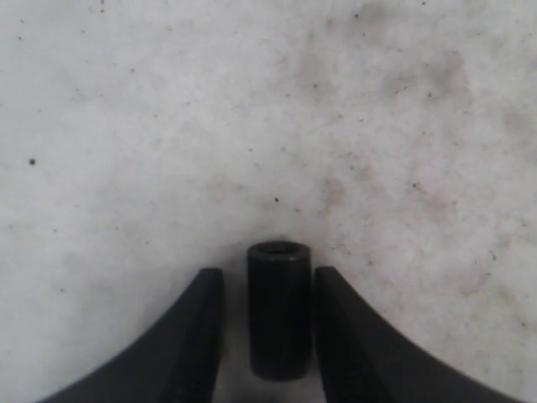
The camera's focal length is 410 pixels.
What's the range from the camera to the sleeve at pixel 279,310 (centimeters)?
11 cm
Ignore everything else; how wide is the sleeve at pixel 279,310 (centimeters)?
2 cm
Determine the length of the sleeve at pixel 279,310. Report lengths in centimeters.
4 cm
